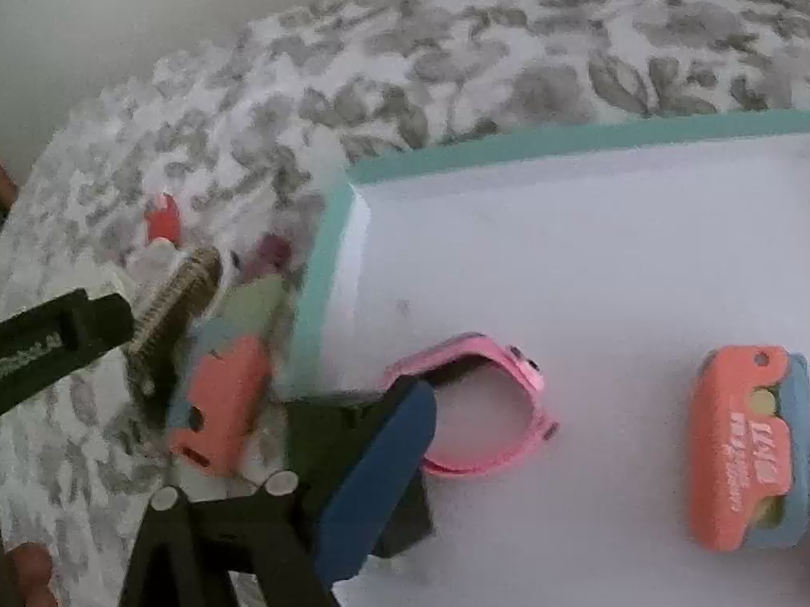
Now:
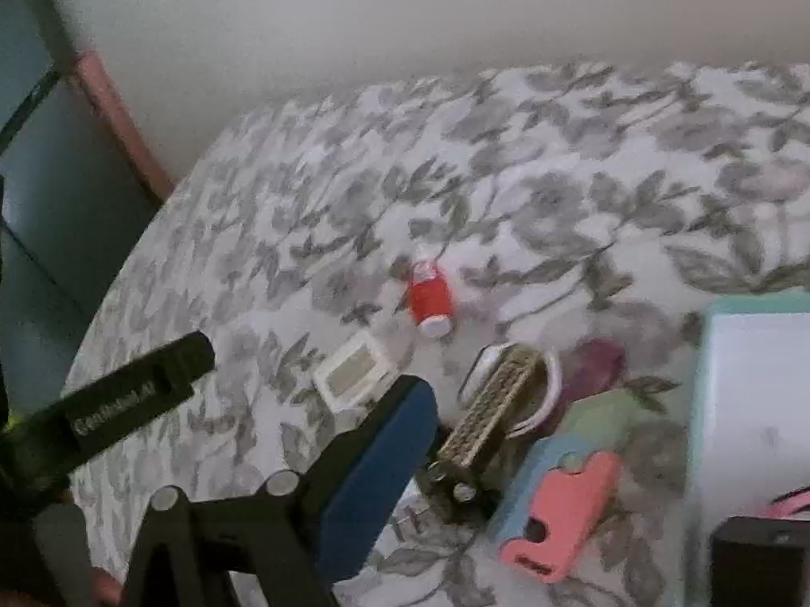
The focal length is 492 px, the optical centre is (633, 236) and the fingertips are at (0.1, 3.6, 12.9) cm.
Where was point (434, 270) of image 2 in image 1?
[168, 201]
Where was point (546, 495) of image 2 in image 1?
[200, 382]
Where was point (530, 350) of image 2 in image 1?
[206, 249]
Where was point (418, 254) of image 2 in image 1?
[160, 191]
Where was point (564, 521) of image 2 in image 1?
[216, 409]
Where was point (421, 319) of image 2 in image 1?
[150, 245]
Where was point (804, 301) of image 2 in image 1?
[430, 158]
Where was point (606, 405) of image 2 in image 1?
[257, 291]
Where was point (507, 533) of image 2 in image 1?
[172, 422]
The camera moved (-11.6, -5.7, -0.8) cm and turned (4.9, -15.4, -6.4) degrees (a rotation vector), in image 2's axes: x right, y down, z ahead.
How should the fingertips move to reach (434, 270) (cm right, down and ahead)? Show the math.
Same point in image 1: (168, 201)
Lens distortion: too large to triangulate
Depth ≈ 31.0 cm
Right of the camera ≈ -13.4 cm
Down from the camera ≈ 2.2 cm
Offset = (right, down, depth) − fingertips = (-13.4, 2.2, 31.0) − (0.1, 3.6, 12.9) = (-13.5, -1.4, 18.1) cm
Between the fingers? no
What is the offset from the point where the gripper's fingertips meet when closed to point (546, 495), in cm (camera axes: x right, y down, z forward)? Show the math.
Same point in image 1: (200, 382)
Lens distortion: too large to triangulate
Depth ≈ 19.7 cm
Right of the camera ≈ -3.9 cm
Down from the camera ≈ 11.7 cm
Offset = (right, down, depth) − fingertips = (-3.9, 11.7, 19.7) − (0.1, 3.6, 12.9) = (-4.0, 8.1, 6.8) cm
Between the fingers? no
